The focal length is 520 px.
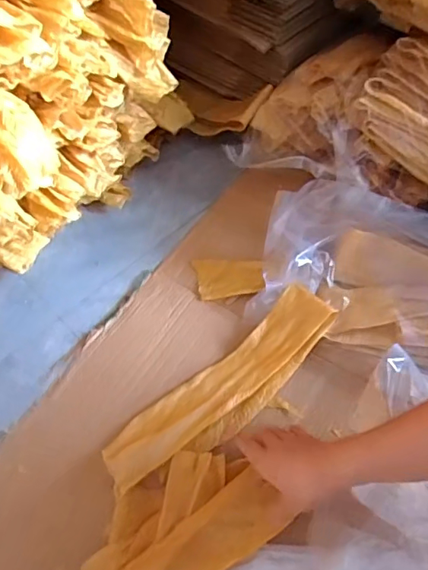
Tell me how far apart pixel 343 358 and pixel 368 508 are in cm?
21.4

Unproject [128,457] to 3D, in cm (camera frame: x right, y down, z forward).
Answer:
(-9.9, 19.9, 59.5)

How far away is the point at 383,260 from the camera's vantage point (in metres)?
0.699

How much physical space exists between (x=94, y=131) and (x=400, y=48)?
44.2 centimetres

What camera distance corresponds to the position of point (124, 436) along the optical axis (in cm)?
60.9

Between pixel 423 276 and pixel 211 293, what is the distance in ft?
0.942

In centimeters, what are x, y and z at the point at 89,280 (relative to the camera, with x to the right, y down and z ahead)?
(-19.0, -0.6, 78.7)

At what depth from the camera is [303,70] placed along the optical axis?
2.590 feet

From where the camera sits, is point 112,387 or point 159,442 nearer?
point 159,442

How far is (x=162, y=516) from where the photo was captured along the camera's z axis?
563 millimetres

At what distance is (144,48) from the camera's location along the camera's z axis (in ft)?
2.354

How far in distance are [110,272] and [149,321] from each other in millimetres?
124

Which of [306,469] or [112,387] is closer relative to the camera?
[306,469]

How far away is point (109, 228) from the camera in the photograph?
0.845 meters

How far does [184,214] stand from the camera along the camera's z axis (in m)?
0.862

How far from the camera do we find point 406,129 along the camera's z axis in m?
0.689

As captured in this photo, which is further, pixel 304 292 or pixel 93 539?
pixel 304 292

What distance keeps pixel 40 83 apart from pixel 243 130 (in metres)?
0.327

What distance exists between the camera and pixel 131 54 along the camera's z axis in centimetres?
72.4

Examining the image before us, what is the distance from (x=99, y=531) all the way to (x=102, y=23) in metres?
0.647

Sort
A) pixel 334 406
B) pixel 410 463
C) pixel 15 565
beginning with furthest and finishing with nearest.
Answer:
pixel 334 406 > pixel 15 565 > pixel 410 463

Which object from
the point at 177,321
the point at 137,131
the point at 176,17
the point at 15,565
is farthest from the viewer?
the point at 176,17

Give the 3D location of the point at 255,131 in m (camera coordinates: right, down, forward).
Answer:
(0.067, -0.247, 0.830)
